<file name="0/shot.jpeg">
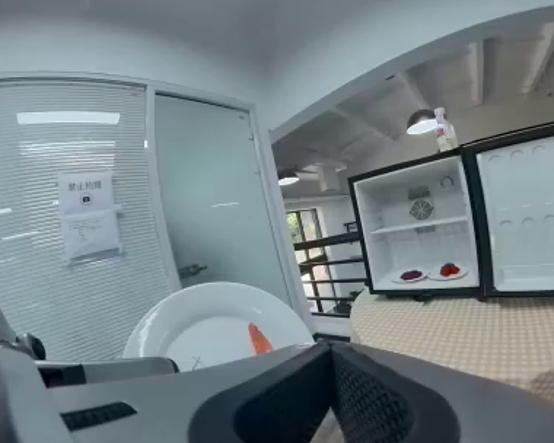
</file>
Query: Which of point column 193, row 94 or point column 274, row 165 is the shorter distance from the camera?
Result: Point column 193, row 94
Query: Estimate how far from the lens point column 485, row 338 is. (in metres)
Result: 0.32 m
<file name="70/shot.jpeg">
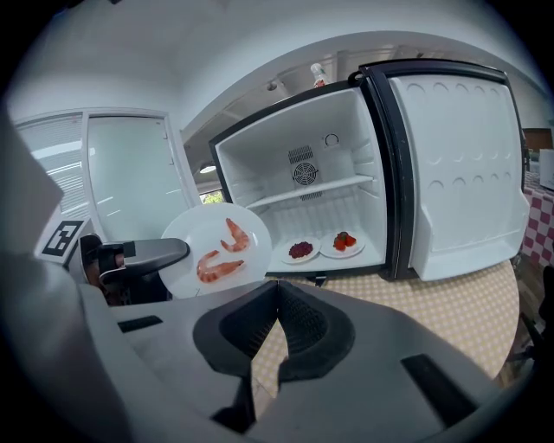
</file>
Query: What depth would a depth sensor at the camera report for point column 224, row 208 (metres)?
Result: 0.19 m
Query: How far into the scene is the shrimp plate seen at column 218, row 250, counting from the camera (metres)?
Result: 0.15 m
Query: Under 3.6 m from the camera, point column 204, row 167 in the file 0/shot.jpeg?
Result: Yes
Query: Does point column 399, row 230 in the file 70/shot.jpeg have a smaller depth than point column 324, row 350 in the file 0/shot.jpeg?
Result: No
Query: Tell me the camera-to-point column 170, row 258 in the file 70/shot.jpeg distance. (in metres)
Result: 0.12 m
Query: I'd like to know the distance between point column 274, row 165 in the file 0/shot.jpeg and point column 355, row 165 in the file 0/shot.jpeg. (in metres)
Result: 3.40 m
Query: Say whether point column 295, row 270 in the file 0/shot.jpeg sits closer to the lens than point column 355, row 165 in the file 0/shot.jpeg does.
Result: Yes
